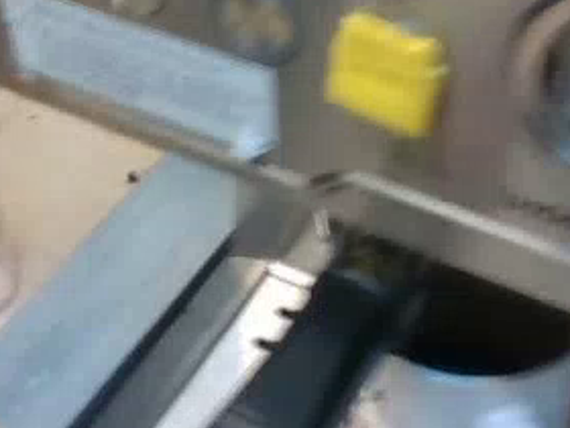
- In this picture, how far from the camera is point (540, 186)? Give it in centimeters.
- about 24 centimeters
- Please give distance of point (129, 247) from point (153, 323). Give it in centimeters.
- about 4 centimeters
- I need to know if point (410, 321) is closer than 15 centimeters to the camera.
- no
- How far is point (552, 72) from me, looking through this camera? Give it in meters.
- about 0.22 meters
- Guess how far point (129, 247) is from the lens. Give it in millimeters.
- about 498 millimeters
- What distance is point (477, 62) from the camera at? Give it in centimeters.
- about 22 centimeters
